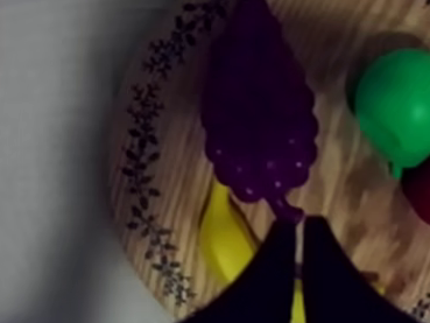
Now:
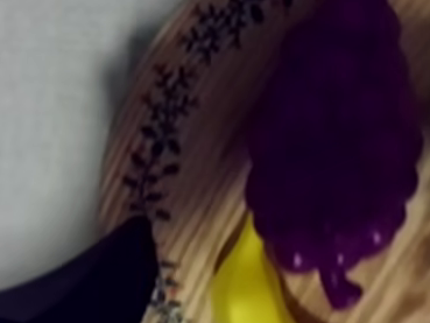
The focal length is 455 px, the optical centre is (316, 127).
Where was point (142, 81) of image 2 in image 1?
[125, 98]
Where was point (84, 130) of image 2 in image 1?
[88, 145]
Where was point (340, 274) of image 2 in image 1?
[282, 198]
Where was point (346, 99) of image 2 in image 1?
[253, 75]
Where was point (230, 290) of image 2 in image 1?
[211, 237]
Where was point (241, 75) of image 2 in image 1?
[189, 82]
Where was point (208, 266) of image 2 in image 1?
[193, 226]
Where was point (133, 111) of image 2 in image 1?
[122, 120]
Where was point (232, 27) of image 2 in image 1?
[176, 51]
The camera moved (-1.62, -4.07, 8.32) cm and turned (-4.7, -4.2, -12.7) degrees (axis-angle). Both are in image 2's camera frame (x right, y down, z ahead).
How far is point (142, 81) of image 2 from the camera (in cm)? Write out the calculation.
Match in image 1: (125, 98)
Lens distortion: too large to triangulate
Depth by eye ≈ 16.7 cm
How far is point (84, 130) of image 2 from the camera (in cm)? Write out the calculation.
Match in image 1: (88, 145)
Lens distortion: too large to triangulate
Depth by eye ≈ 18.3 cm
